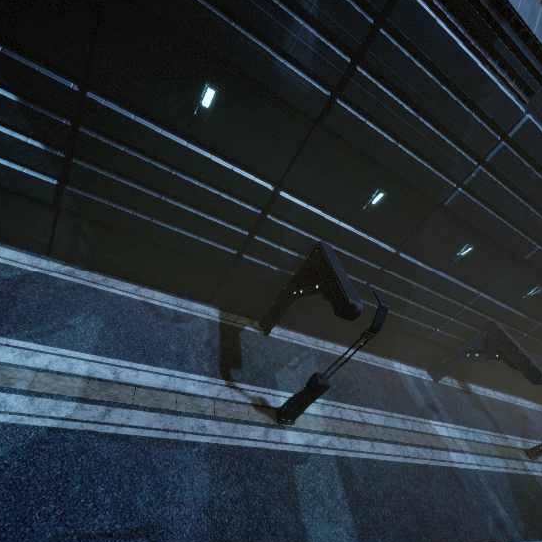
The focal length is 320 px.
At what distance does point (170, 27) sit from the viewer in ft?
26.6

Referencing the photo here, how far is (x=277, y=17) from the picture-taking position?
814 centimetres

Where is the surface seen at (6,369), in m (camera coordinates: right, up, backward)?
(-6.67, -2.51, -8.00)

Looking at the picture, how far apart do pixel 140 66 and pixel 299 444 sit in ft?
40.5

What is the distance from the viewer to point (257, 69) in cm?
872

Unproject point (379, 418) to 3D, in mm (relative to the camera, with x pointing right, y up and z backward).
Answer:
(4884, -6646, -14024)

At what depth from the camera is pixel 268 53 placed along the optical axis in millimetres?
8545

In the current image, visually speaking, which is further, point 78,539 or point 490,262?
point 490,262

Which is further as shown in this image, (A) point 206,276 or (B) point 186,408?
(A) point 206,276

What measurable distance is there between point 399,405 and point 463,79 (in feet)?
45.0

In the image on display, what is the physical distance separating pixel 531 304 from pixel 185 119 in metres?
19.6

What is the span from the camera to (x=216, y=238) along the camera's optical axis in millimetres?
11647

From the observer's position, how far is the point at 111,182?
9920 mm

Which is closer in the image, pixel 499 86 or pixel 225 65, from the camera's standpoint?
pixel 225 65

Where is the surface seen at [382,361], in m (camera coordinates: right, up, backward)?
(6.34, -5.18, -17.86)

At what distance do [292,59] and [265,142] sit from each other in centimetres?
226

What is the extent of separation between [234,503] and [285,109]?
1117 cm

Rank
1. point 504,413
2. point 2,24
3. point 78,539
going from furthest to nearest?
point 504,413, point 2,24, point 78,539

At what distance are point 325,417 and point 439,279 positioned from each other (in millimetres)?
8137

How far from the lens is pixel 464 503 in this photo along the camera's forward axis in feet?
41.9

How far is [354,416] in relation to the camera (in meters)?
13.3

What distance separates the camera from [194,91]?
9.00m

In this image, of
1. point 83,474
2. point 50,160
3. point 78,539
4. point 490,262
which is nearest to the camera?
point 78,539
